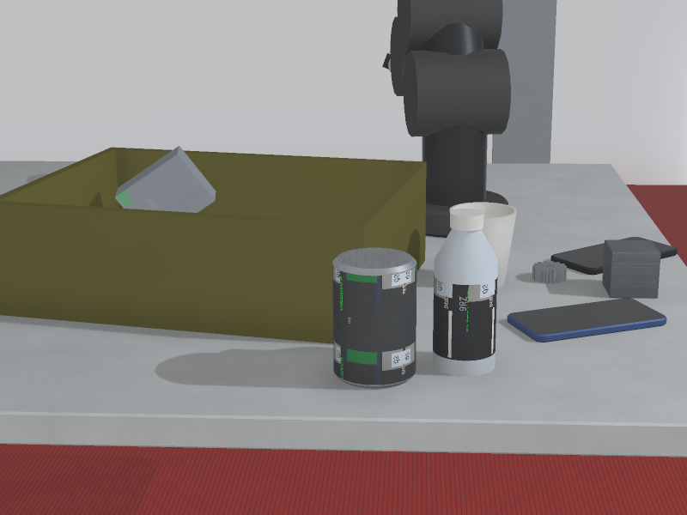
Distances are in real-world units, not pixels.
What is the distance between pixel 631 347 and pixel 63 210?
1.880 ft

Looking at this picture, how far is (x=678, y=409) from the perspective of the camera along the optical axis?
1004 mm

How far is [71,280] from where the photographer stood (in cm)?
121.8

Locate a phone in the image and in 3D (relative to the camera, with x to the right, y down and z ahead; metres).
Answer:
(586, 319), at (0.242, 0.062, 1.199)

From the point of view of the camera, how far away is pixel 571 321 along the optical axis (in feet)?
3.92

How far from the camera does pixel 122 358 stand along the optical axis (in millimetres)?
1129

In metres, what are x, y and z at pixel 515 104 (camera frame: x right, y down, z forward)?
(0.501, -0.446, 3.494)

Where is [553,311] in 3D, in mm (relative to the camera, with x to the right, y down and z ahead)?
(214, 55, 1225)

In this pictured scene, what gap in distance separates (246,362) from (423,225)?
37.2cm

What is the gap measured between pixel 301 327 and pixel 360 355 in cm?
13.6

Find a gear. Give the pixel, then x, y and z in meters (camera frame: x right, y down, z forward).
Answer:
(549, 272), at (0.229, 0.017, 1.338)

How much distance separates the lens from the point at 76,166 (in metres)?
1.39

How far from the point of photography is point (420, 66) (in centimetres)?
149.1

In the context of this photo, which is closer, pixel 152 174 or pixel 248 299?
pixel 248 299

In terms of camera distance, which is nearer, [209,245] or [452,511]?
[209,245]

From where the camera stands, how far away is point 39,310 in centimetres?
123.8

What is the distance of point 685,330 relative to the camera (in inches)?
46.84

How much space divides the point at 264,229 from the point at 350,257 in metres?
0.12

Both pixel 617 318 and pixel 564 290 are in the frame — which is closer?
pixel 617 318
